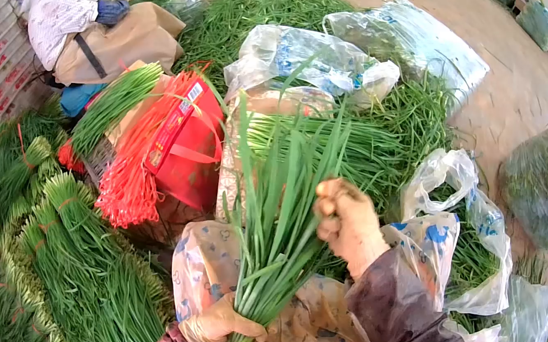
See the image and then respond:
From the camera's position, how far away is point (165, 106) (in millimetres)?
601

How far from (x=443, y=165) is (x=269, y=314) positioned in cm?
58.0

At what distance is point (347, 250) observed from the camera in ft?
1.034

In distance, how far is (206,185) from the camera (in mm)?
838

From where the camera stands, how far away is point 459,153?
2.188ft

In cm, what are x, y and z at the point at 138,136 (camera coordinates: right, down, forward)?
(-34.0, -9.3, 56.8)

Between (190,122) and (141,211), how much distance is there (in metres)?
0.263

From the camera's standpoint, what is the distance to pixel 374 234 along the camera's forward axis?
0.300 meters

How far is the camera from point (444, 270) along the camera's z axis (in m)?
0.396

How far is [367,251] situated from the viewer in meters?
0.292

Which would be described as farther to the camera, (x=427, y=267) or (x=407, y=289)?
(x=427, y=267)

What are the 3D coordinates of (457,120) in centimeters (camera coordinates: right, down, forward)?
(97.5, -29.4, 106.5)

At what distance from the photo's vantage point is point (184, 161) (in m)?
0.646

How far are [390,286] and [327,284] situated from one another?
256 mm

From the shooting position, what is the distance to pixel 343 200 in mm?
322

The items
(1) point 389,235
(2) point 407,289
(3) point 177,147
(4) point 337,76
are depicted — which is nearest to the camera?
(2) point 407,289

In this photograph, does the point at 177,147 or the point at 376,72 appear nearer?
the point at 177,147

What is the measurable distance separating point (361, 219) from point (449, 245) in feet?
0.969

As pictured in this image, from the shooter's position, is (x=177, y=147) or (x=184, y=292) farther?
(x=177, y=147)

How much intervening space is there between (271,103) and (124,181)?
18.77 inches

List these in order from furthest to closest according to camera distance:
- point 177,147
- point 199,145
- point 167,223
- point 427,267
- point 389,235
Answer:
point 167,223 → point 199,145 → point 177,147 → point 389,235 → point 427,267

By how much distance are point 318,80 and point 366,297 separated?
0.674m

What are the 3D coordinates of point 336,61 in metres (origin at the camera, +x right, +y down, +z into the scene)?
(0.250, -0.443, 0.923)
